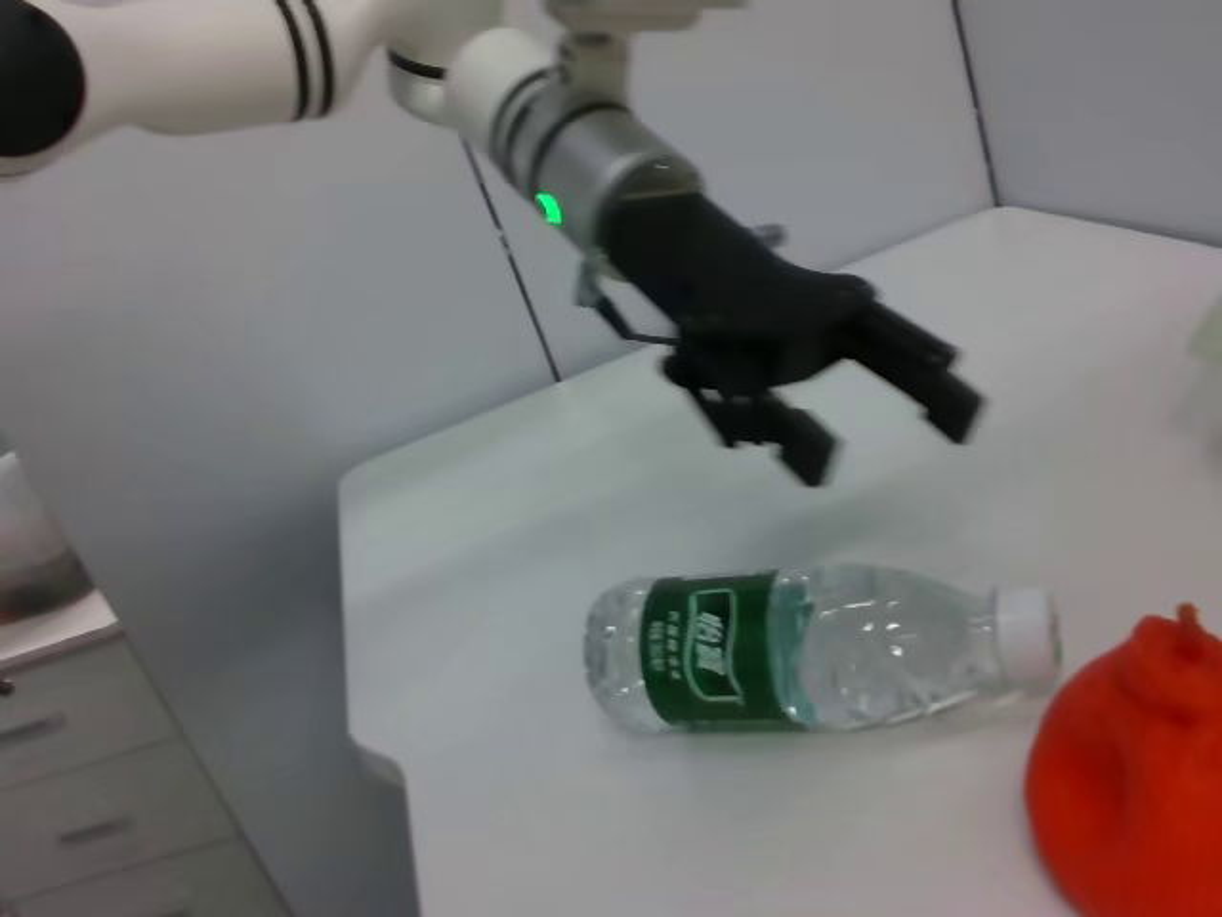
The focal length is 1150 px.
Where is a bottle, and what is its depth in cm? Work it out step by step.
Location: (802, 652)
Edge pixels: (583, 652), (1060, 643)
Span in the image = √((1060 - 583)² + (652 - 643)²) = 477 px
True span ≈ 18.1 cm
Depth = focal length · true span / span in the image = 1150 · 18.1 / 477 = 43.6 cm
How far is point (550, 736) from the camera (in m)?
0.503
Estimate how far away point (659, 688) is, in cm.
44.0
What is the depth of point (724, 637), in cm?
42.6
